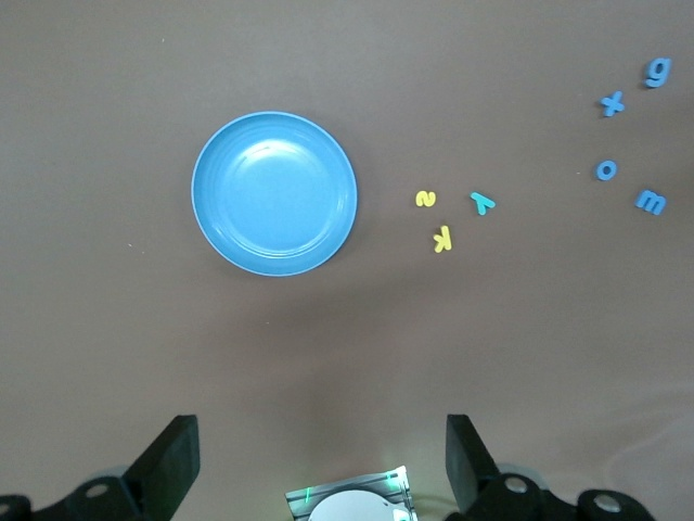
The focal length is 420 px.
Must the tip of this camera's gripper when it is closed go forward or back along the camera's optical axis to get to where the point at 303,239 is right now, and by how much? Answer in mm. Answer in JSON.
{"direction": "forward", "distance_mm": 375}

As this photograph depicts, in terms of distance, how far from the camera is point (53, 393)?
0.587 m

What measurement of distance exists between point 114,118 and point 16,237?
0.199 metres

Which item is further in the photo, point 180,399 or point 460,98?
point 180,399

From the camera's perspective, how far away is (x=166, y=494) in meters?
0.125

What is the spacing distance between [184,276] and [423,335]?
33.6 centimetres

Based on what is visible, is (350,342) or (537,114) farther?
(350,342)

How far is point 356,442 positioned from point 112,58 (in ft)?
1.980

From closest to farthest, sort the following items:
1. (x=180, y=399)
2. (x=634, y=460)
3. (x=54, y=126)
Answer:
1. (x=54, y=126)
2. (x=180, y=399)
3. (x=634, y=460)

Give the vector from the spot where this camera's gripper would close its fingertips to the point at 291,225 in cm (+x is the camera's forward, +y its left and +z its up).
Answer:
(36.9, 6.5, 11.3)

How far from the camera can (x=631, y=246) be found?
1.909 ft

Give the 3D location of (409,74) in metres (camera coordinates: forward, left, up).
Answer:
(0.498, -0.070, 0.227)

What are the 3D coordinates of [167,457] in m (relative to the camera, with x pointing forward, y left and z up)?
(0.124, 0.055, -0.057)

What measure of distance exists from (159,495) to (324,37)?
0.489m

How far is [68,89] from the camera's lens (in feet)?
1.573

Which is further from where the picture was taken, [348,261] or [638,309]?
[638,309]

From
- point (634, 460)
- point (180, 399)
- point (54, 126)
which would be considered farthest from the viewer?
point (634, 460)

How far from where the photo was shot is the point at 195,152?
0.509 meters

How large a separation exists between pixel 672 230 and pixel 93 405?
0.854 m

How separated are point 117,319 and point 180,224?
16.2 cm

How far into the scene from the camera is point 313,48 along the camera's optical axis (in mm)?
484

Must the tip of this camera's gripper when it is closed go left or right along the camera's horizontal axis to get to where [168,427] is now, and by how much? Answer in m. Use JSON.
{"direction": "left", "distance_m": 0.052}

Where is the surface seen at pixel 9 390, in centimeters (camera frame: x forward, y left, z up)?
(58.1, 47.6, -17.4)

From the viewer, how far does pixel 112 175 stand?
1.671 ft

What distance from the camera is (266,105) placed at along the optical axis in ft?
1.636

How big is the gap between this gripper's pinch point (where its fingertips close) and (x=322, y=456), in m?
0.537

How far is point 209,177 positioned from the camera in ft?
1.657
